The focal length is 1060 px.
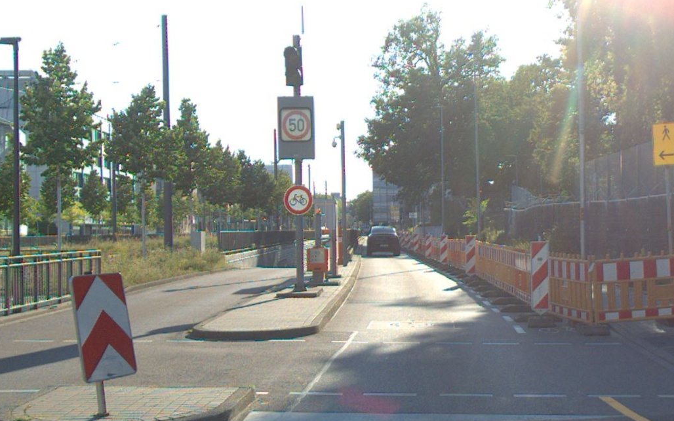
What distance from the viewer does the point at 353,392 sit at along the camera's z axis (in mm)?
10002

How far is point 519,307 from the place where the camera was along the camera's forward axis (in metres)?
19.6

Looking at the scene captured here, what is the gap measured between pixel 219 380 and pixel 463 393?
8.28 feet

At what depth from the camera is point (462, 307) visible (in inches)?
813

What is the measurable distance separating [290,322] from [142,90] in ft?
75.5

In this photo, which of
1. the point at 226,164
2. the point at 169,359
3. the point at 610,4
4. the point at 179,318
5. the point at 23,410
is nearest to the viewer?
the point at 23,410

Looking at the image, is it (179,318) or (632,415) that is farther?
(179,318)

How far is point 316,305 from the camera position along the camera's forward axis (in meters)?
19.5

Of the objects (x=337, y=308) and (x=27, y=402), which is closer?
(x=27, y=402)

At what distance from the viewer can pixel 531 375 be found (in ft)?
36.7

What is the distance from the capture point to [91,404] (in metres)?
8.64

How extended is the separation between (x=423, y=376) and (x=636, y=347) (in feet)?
13.0

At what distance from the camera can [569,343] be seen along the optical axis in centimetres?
1420

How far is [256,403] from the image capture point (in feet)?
30.6

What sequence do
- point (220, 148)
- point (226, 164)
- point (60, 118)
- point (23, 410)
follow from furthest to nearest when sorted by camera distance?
1. point (226, 164)
2. point (220, 148)
3. point (60, 118)
4. point (23, 410)

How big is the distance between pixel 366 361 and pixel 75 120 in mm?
17518

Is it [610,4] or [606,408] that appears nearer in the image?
[606,408]

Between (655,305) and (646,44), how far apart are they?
757 inches

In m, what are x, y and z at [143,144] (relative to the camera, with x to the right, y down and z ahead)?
(-6.55, -2.15, 36.99)

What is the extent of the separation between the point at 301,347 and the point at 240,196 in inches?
1750

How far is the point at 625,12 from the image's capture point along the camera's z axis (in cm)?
3506

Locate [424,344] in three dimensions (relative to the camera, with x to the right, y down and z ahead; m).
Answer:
(1.18, 1.73, 14.24)

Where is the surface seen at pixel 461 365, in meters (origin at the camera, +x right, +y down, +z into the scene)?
(1.44, 1.70, 12.13)
